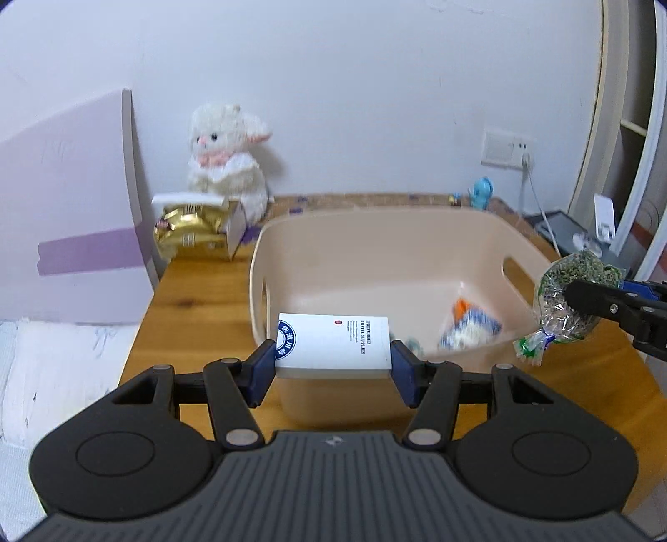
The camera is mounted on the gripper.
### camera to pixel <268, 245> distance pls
324 mm, roughly.

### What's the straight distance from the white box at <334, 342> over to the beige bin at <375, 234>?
About 239 mm, straight-line.

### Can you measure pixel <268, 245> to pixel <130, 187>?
My estimate is 424 mm.

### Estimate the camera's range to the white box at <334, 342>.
Maybe 148 mm.

